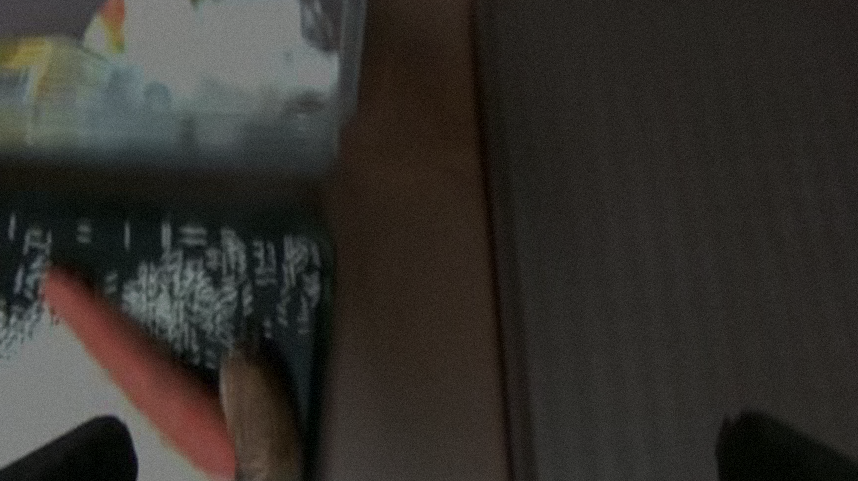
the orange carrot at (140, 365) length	125mm
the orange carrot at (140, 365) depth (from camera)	297mm
